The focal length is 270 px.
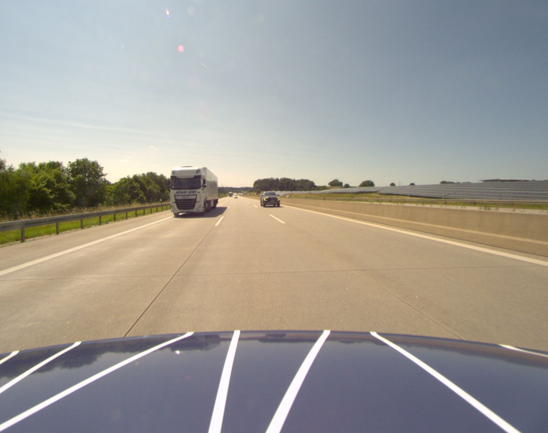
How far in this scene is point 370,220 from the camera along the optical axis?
1407 cm

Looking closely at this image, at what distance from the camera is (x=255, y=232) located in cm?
1167

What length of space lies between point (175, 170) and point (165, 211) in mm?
10296

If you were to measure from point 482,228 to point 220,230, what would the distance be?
909 centimetres

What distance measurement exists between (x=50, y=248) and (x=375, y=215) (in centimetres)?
1371

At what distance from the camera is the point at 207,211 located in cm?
2435

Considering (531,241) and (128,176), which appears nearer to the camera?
(531,241)

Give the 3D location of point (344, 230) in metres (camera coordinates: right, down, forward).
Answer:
(2.87, 0.56, 11.87)

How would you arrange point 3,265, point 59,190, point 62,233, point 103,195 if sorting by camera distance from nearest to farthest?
point 3,265
point 62,233
point 59,190
point 103,195

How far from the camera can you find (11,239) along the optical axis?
9713 mm

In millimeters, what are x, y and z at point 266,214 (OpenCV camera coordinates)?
(-739, -184, 21042)

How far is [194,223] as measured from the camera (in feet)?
49.6

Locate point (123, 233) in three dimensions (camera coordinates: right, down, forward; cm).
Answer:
(-707, 82, 1157)

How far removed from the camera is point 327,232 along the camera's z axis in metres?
11.2

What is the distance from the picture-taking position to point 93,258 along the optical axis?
6.93 m

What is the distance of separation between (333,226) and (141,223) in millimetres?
11482

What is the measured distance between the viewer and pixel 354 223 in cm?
1429

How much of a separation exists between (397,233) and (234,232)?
20.9 ft

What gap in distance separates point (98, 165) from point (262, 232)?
163 feet

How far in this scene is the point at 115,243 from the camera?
9086 millimetres

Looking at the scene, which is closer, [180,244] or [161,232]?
[180,244]

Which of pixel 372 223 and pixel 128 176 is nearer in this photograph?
pixel 372 223

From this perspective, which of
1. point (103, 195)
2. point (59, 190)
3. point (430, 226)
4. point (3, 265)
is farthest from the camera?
point (103, 195)
